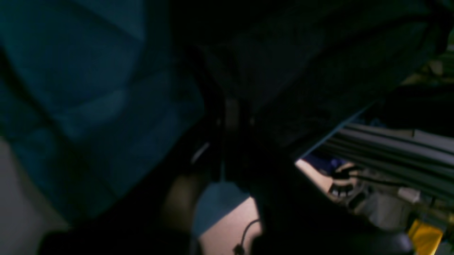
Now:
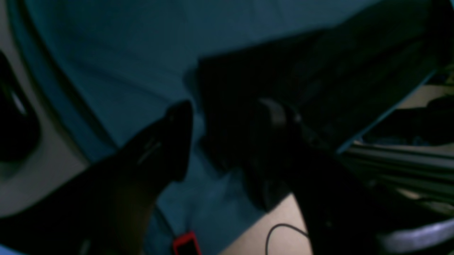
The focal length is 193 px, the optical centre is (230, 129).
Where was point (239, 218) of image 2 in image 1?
[220, 202]
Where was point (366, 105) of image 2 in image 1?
[370, 83]
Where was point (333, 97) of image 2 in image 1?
[342, 69]
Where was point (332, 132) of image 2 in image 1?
[333, 110]
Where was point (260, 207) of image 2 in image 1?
[245, 189]
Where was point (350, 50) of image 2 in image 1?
[371, 13]
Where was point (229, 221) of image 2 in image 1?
[208, 205]
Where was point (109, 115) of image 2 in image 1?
[25, 45]
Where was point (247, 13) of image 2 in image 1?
out of view
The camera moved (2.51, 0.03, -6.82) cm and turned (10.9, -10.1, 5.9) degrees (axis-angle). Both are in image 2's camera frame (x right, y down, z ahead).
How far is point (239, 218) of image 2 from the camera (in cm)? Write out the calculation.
Same point in image 1: (220, 202)
Lens distortion: small
Corrected for the turn = (220, 202) rotated by (-10.9, 10.1, -5.9) degrees = (265, 248)
Parallax in y = 248 - 218 = 30 px
Pixels from centre = 248 - 129 = 119 px
Depth = (focal length × move down - pixels from centre × move ahead) / parallax = (193 × 0.03 - 119 × (-6.82)) / 30 = (5.79 - (-811.58)) / 30 = 817.37 / 30 = 27.2 cm
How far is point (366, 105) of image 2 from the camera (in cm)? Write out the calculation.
Same point in image 1: (370, 83)
Lens distortion: small
Corrected for the turn = (370, 83) rotated by (-10.9, 10.1, -5.9) degrees = (419, 99)
Parallax in x = 419 - 366 = 53 px
Pixels from centre = 419 - 230 = 189 px
Depth = (focal length × move right - pixels from centre × move ahead) / parallax = (193 × 2.51 - 189 × (-6.82)) / 53 = (484.43 - (-1288.98)) / 53 = 1773.41 / 53 = 33.5 cm
